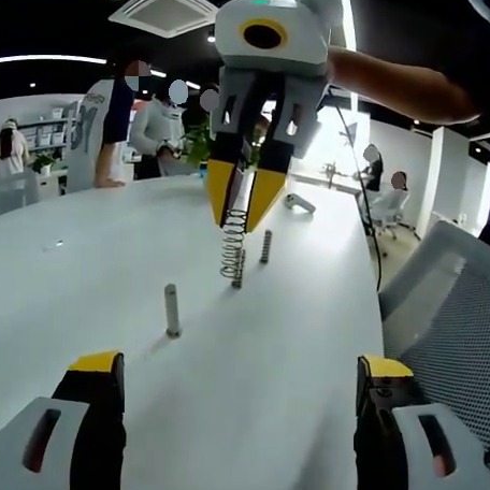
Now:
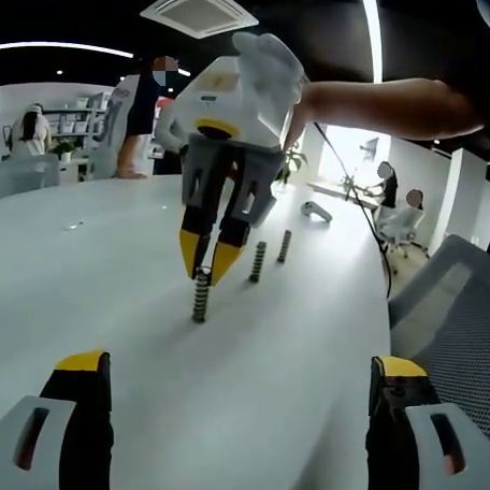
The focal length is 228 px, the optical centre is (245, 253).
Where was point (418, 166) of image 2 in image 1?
[399, 147]
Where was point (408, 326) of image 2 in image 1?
[401, 316]
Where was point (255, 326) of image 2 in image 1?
[243, 333]
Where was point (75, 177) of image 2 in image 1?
[56, 191]
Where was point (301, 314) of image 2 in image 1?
[289, 315]
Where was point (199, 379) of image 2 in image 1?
[191, 394]
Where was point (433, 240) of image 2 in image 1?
[420, 219]
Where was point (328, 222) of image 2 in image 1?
[311, 214]
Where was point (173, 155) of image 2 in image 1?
[150, 158]
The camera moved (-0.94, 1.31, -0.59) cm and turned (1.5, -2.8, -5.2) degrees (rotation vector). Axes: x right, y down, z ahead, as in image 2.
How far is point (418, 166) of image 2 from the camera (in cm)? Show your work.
In image 1: (399, 147)
Lens distortion: too large to triangulate
Depth ≈ 375.7 cm
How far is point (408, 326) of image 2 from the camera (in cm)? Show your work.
In image 1: (401, 316)
Lens distortion: too large to triangulate
Depth ≈ 26.3 cm
